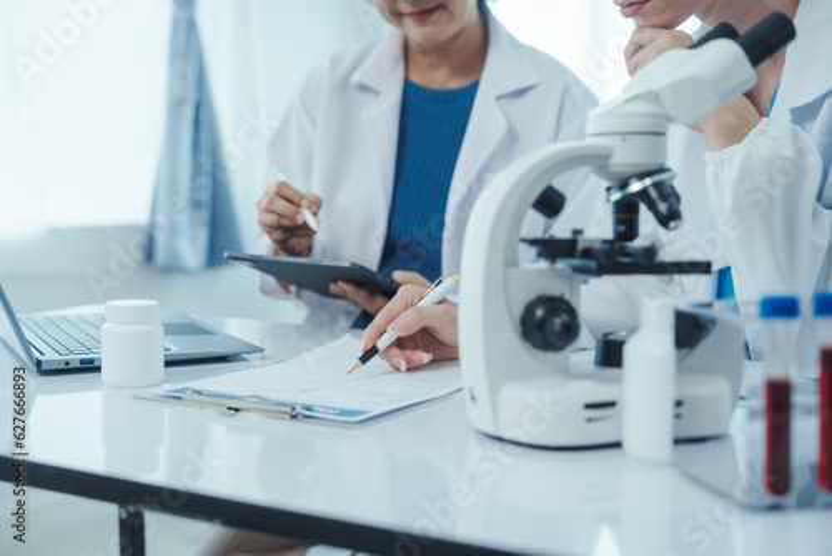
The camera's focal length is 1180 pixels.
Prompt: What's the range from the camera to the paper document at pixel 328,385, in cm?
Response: I'd estimate 106.9 centimeters.

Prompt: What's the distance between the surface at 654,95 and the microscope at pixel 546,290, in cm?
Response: My estimate is 16.8 centimeters.

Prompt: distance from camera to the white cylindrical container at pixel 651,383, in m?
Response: It's about 0.845 meters away.

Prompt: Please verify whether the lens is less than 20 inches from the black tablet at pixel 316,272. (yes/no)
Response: no

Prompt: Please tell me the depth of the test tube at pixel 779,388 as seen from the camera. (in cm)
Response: It's about 76.4 centimeters away.

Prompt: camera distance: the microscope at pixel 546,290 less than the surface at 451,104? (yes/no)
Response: yes

